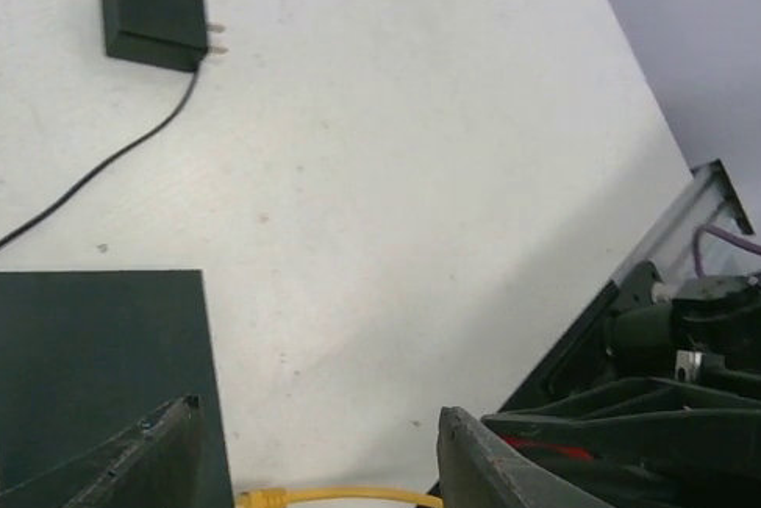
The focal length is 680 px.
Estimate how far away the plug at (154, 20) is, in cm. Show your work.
True size ≈ 5.1 cm
Edges: (104, 10), (208, 32)
Size in the image = √((208 - 104)² + (32 - 10)²) = 106 px
Depth = focal length × true size / size in the image = 680 × 5.1 / 106 = 32.7 cm
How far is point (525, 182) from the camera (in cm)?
52.6
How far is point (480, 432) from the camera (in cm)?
12.1
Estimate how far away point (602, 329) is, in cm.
53.7
